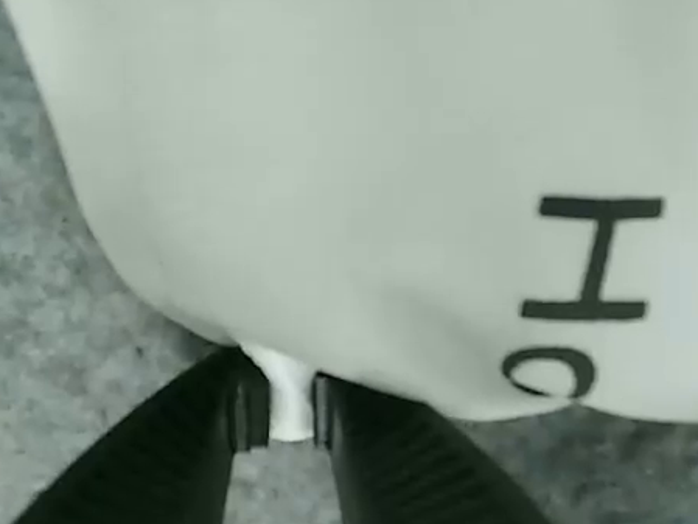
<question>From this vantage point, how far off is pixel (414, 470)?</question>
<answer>Close to 0.098 m.</answer>
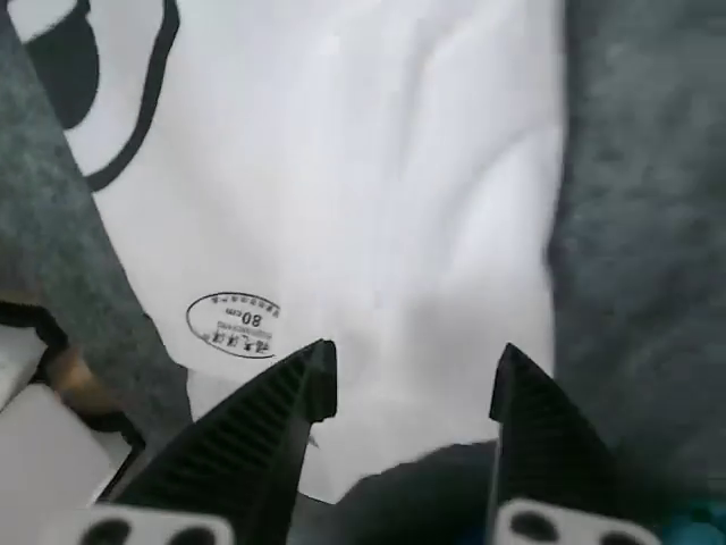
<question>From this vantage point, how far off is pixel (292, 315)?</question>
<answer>Close to 0.176 m.</answer>
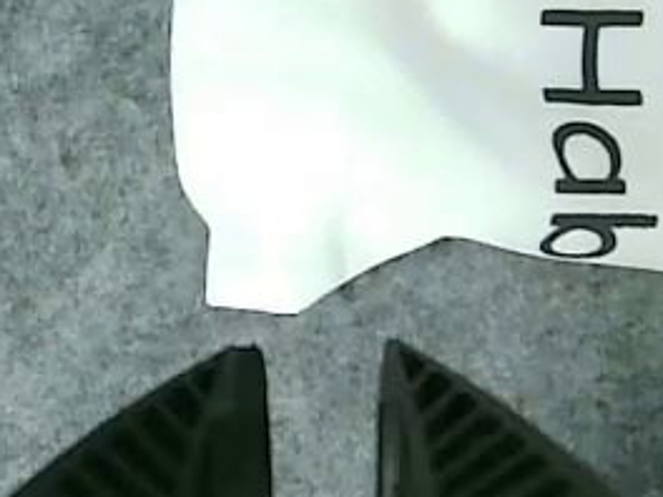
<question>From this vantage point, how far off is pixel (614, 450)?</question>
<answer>Close to 0.239 m.</answer>
